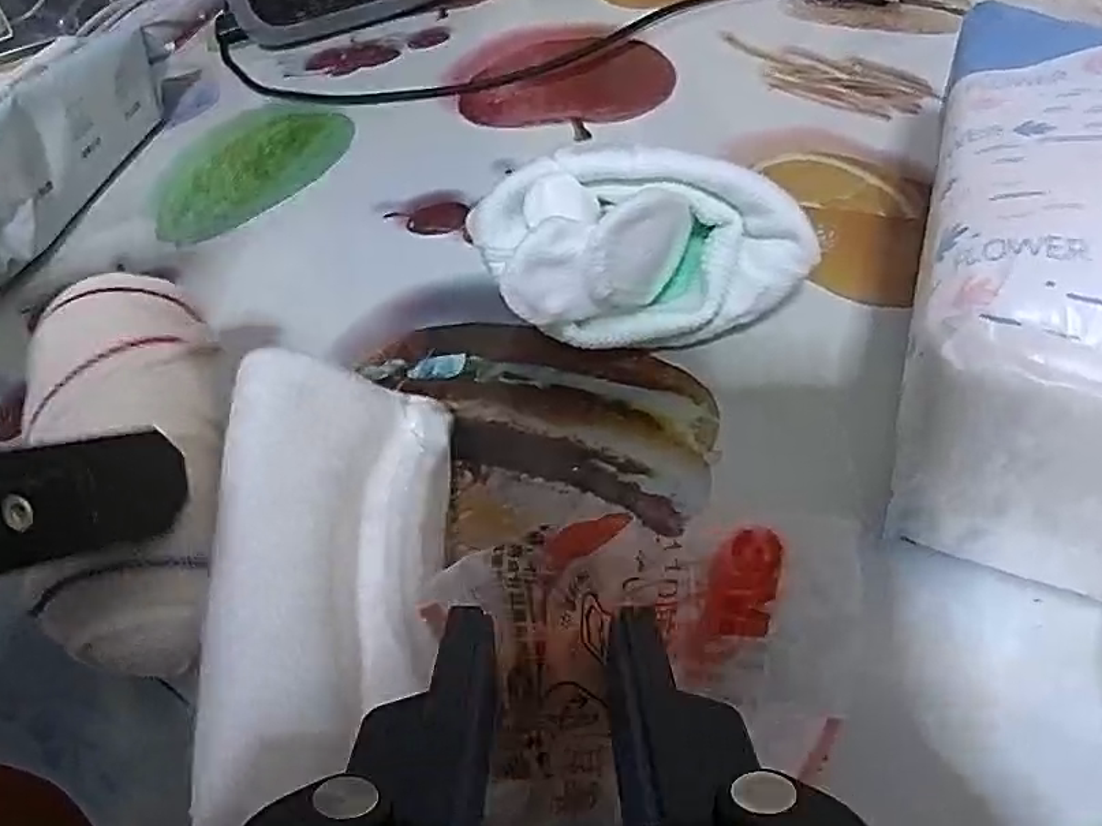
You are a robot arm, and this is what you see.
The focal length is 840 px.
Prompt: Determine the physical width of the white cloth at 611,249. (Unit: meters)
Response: roughly 0.042 meters

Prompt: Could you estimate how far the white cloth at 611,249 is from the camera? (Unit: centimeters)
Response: 16.5 centimeters.

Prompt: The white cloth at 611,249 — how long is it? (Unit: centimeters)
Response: It comes to about 7.4 centimeters.

